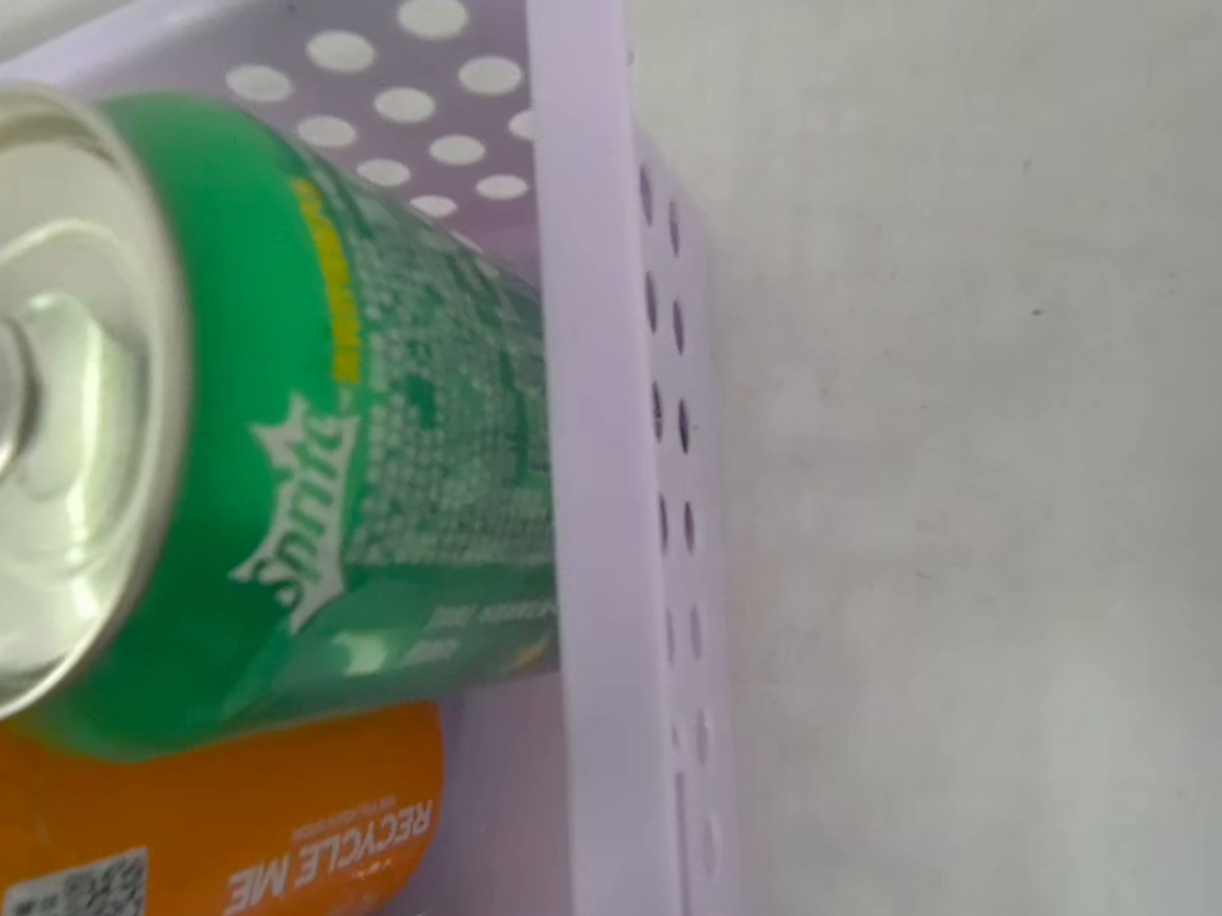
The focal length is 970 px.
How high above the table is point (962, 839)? Approximately 0.0 cm
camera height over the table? Approximately 16.7 cm
